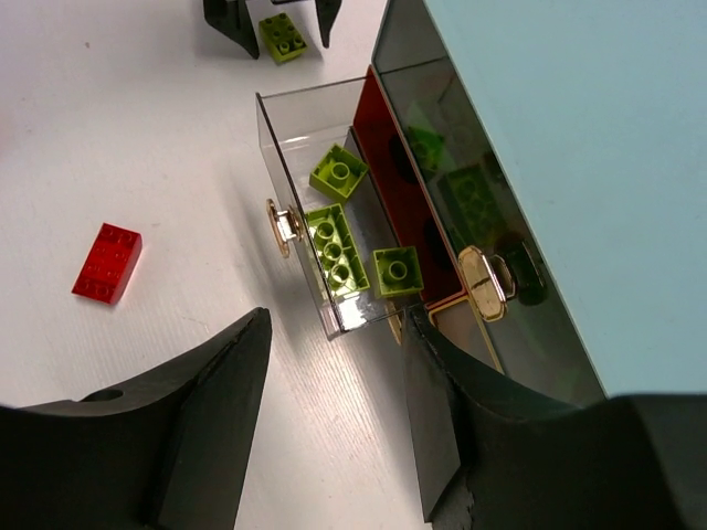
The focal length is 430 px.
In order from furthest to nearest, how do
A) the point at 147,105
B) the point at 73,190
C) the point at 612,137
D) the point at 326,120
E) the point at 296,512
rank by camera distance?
the point at 147,105, the point at 73,190, the point at 296,512, the point at 326,120, the point at 612,137

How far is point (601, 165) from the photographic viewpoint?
0.659 feet

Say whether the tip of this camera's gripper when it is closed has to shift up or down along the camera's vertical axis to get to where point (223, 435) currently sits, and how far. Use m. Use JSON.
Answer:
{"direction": "down", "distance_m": 0.021}

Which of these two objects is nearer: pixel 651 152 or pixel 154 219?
pixel 651 152

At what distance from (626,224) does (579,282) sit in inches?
1.59

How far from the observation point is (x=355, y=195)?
331 mm

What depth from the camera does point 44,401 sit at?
337mm

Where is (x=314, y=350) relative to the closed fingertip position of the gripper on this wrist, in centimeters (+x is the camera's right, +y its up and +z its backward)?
(-2.9, -5.4, -23.5)

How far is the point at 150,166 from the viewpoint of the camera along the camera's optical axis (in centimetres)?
40.0

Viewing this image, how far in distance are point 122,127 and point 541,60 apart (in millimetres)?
367

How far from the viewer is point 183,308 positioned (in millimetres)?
373

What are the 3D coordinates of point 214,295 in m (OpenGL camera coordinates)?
(-0.123, -0.021, -0.381)

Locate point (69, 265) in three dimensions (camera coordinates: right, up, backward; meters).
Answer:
(-0.243, 0.005, -0.365)

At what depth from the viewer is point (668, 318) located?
18.7 centimetres

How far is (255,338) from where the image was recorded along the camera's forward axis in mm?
129

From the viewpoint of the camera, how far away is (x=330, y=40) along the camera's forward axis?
470 millimetres

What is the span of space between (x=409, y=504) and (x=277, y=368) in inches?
6.36

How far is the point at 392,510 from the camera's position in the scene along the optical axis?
0.36 m

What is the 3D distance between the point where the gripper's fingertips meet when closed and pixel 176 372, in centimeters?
6.7

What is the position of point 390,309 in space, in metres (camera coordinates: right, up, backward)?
(0.026, -0.027, -0.309)

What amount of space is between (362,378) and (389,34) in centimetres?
27.0

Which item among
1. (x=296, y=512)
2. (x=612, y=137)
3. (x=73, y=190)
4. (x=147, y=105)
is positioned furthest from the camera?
(x=147, y=105)

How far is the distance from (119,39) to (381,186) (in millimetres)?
316

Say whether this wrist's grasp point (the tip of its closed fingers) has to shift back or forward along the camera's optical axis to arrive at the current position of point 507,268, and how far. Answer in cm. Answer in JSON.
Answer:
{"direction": "forward", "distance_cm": 6.3}

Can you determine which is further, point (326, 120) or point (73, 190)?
point (73, 190)

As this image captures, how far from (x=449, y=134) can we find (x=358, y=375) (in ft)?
0.77
